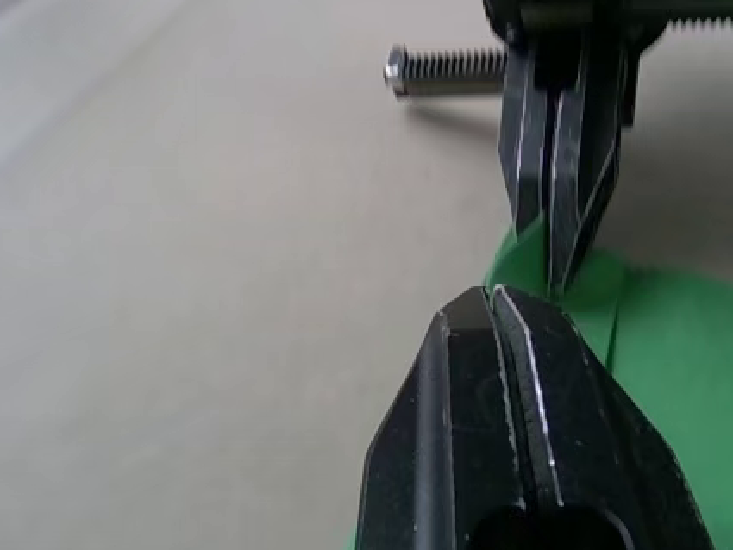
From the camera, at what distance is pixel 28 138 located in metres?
0.235

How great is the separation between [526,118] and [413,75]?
8.1cm

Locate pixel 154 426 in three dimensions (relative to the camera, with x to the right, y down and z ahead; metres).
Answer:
(-0.045, 0.033, 0.152)

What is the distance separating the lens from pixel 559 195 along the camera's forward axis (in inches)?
6.81

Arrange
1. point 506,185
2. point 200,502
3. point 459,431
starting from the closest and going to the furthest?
point 459,431 → point 200,502 → point 506,185

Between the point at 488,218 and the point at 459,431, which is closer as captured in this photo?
the point at 459,431

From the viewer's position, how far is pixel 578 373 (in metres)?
0.067

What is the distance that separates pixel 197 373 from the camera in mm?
163

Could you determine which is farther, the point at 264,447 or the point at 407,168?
the point at 407,168

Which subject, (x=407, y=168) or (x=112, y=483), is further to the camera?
(x=407, y=168)

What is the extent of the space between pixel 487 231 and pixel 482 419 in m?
0.131

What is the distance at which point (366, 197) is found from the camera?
206 mm

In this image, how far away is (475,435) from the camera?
0.062 metres

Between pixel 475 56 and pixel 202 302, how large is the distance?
12.8 cm

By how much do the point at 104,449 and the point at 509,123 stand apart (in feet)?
0.436

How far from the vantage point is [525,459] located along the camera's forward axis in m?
0.061

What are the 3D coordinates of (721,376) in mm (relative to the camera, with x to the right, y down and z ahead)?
(84, 24, 153)

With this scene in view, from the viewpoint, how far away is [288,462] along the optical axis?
0.145 meters

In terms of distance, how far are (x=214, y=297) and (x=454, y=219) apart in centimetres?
6.9

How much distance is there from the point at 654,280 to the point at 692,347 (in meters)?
0.024

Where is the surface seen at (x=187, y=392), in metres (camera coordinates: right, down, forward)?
(-0.040, 0.027, 0.159)

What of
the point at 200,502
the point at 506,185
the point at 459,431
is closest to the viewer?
the point at 459,431

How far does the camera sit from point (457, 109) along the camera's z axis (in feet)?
0.819
